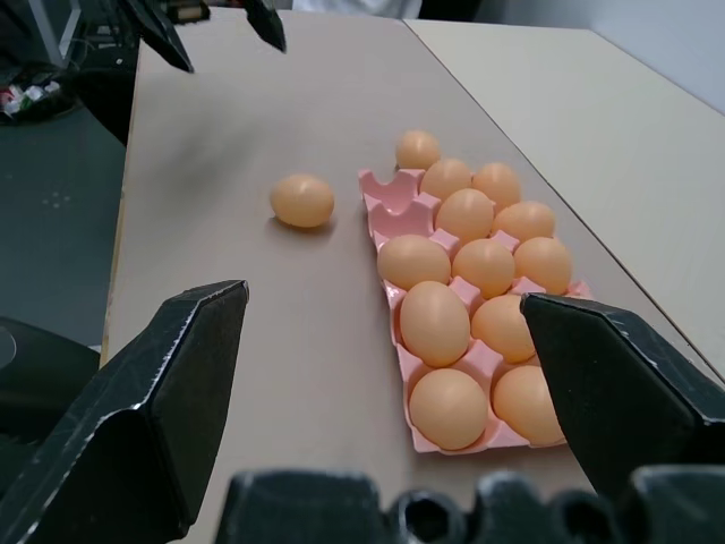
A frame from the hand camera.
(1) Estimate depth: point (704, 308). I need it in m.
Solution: 0.34 metres
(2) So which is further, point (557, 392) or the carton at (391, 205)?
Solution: The carton at (391, 205)
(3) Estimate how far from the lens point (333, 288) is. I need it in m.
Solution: 0.31 metres
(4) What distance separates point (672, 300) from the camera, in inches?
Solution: 13 inches
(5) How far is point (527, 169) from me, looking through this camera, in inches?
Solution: 18 inches
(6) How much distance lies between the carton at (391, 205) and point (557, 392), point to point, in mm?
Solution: 288 millimetres
